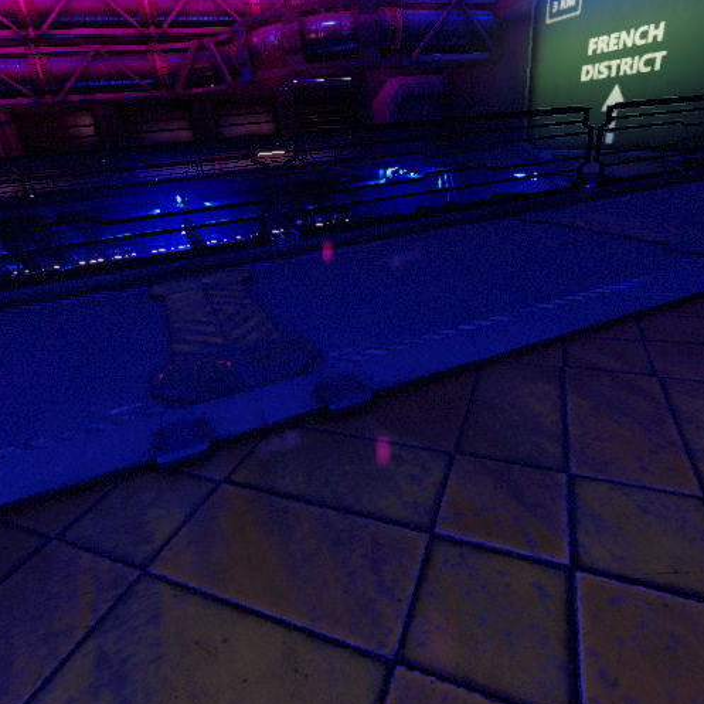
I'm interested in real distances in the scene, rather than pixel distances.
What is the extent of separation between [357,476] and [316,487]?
173mm

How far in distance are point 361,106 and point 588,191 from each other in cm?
2513

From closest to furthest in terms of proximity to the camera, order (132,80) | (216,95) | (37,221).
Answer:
(37,221)
(132,80)
(216,95)

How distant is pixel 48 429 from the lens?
258 cm

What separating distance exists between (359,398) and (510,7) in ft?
71.4

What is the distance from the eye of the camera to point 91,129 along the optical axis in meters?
24.3

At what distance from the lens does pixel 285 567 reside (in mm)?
1523

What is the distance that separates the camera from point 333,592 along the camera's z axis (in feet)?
4.68

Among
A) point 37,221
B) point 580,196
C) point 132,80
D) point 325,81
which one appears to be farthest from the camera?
point 325,81

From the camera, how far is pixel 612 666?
1.18 m

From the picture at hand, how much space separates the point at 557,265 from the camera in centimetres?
448

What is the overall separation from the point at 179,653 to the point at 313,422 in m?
1.10

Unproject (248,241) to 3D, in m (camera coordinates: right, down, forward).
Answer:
(-1.30, -1.40, 5.66)

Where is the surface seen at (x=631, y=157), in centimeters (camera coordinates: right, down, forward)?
(953, -664, 1528)

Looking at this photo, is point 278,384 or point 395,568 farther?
point 278,384

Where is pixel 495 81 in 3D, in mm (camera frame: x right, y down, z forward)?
(6414, -12151, 19937)

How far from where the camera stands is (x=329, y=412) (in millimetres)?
2275

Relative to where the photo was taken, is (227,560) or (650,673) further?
(227,560)

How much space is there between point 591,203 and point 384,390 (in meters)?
6.53

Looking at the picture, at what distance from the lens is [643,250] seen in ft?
15.4

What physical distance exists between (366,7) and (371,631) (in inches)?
802

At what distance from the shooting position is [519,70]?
60.9 ft

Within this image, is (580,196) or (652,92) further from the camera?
(652,92)
